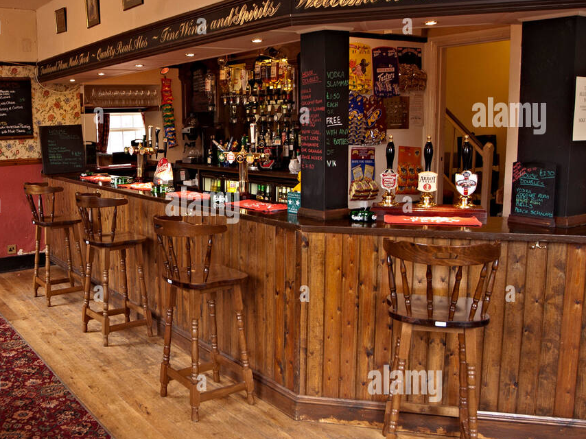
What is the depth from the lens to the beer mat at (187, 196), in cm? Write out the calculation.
Opposite edges: (165, 194), (210, 196)
Physical size across the line of sight ~ 35.3 cm
Size in pixels = sqrt((210 - 165)**2 + (196 - 194)**2) = 45 px
Focal length ~ 640 px
Depth = focal length * physical size / size in pixels = 640 * 35.3 / 45 = 502.0 cm
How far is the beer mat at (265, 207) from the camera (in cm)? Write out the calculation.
Opposite edges: (237, 203), (287, 210)
Physical size across the line of sight ~ 34.3 cm
Size in pixels = sqrt((287 - 237)**2 + (210 - 203)**2) = 50 px
Depth = focal length * physical size / size in pixels = 640 * 34.3 / 50 = 439.0 cm
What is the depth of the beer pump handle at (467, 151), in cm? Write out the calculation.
Opposite edges: (466, 136), (466, 170)
Physical size across the line of sight ~ 22.3 cm
Size in pixels = 170 - 136 = 34 px
Depth = focal length * physical size / size in pixels = 640 * 22.3 / 34 = 419.8 cm
